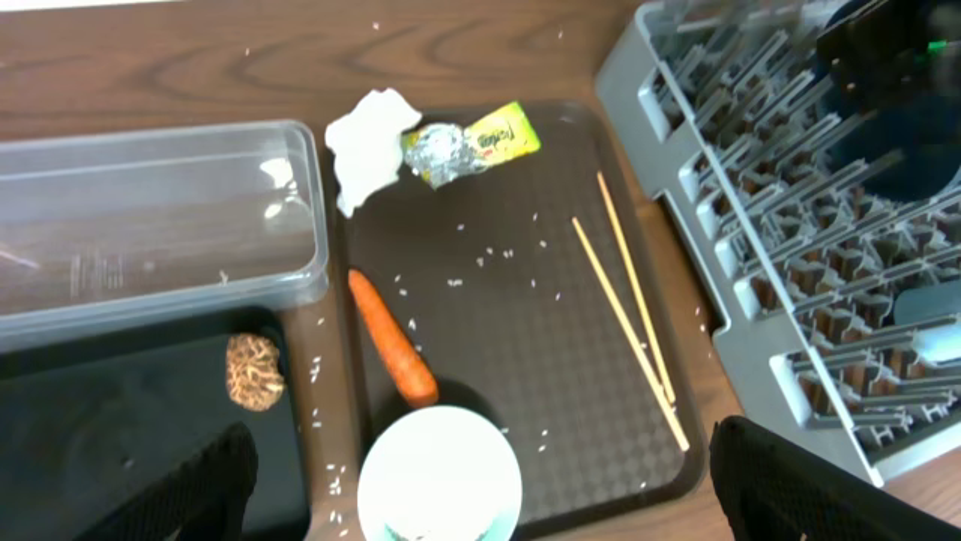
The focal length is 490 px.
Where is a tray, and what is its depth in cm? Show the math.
Pixel: (532, 361)
Edge pixels: (466, 178), (649, 506)
Size in the image = sqrt((649 - 466)^2 + (506 - 178)^2) = 376 px
Actual size ≈ 34.7 cm
Depth = focal length * actual size / size in the image = 490 * 34.7 / 376 = 45.2 cm
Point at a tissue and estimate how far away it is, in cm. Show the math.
Pixel: (362, 136)
Edge pixels: (344, 116), (395, 180)
Size in the image = sqrt((395 - 344)^2 + (180 - 116)^2) = 82 px
Actual size ≈ 7.5 cm
Depth = focal length * actual size / size in the image = 490 * 7.5 / 82 = 44.8 cm
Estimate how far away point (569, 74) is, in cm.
56.5
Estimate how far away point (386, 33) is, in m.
0.543
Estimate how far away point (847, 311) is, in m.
0.495
